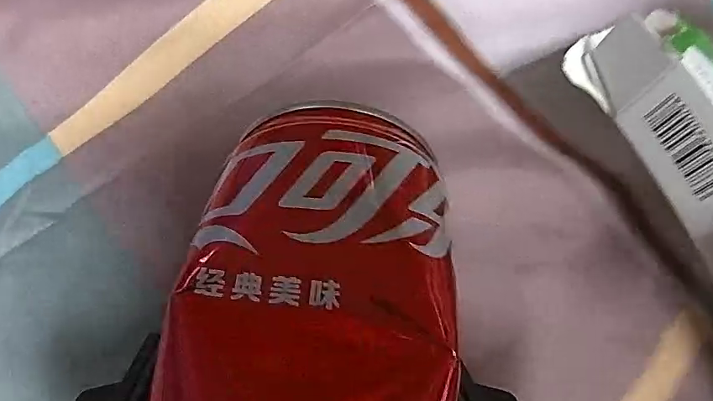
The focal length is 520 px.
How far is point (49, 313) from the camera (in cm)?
14.8
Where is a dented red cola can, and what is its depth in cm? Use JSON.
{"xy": [317, 310], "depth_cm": 8.6}
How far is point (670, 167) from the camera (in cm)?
11.0
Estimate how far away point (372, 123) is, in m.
0.111
